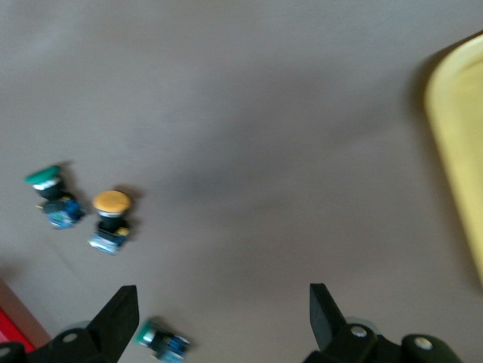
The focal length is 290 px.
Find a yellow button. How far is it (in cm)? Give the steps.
Position in the image: (111, 200)
Endpoints: (93, 201), (130, 201)
Span in the image = 130 - 93 = 37 px
Physical span ≈ 4.2 cm
Distance = focal length × physical span / span in the image = 290 × 4.2 / 37 = 32.9 cm
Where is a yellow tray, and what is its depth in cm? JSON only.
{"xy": [455, 86], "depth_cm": 23.5}
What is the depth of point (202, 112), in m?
0.299
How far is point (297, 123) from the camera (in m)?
0.281
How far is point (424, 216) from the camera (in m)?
0.288
